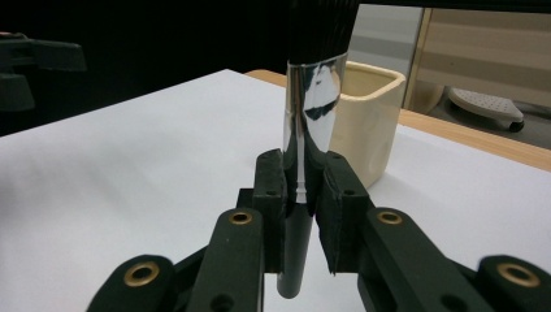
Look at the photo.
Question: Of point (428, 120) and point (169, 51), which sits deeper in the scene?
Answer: Point (169, 51).

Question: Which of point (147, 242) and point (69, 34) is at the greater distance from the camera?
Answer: Point (69, 34).

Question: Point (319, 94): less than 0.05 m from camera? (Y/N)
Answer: N.

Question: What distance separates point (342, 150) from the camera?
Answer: About 0.234 m.

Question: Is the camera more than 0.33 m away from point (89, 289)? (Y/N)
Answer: N.

